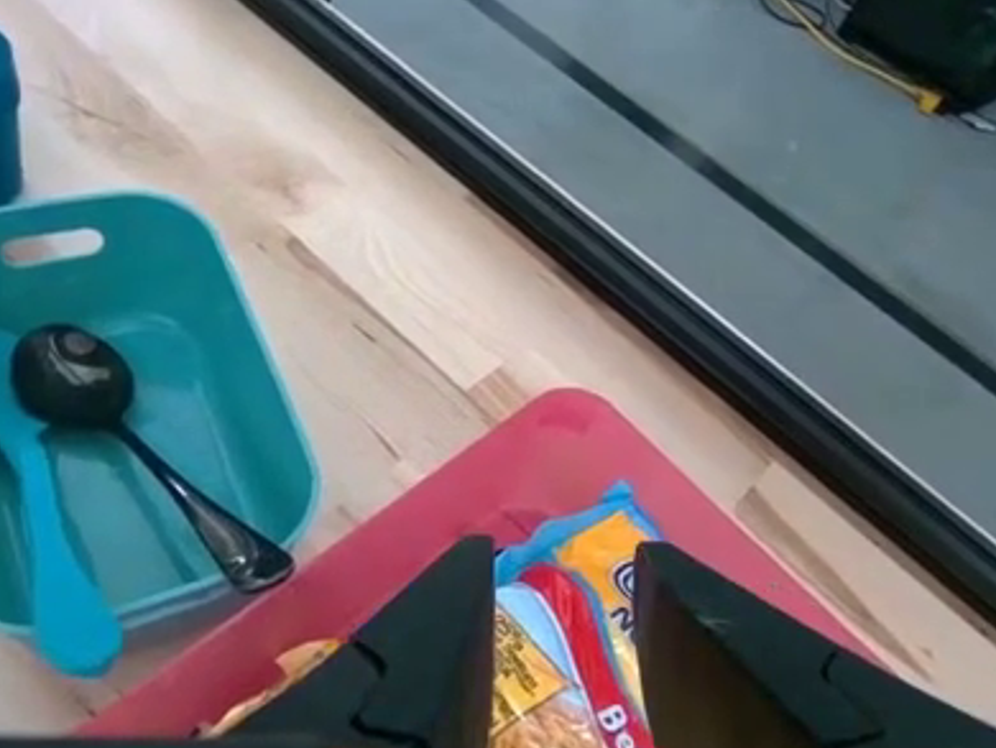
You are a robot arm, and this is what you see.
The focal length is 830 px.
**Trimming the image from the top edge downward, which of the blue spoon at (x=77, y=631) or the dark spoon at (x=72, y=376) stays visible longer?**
the blue spoon

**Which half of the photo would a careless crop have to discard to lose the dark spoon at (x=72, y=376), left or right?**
left

